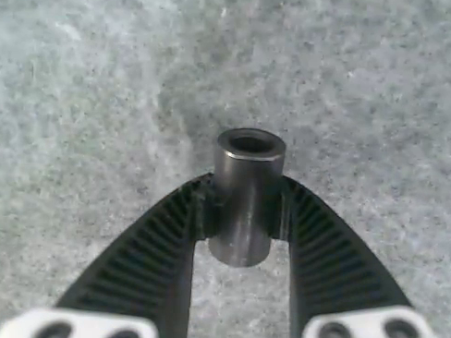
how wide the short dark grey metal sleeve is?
0.6 in

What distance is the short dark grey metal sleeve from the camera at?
4.3 in

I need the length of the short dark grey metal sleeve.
1.6 in

